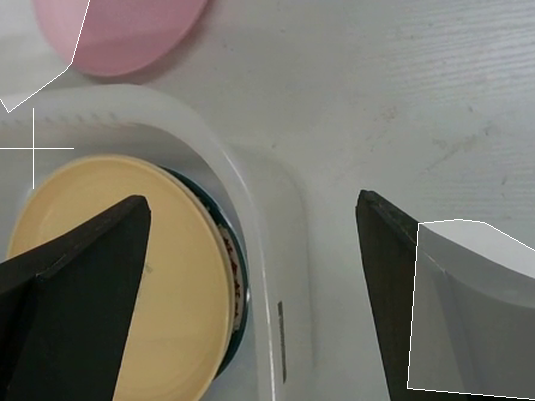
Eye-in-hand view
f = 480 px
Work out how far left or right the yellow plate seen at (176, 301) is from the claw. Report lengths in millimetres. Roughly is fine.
62 to the left
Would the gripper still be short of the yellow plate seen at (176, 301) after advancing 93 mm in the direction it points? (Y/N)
N
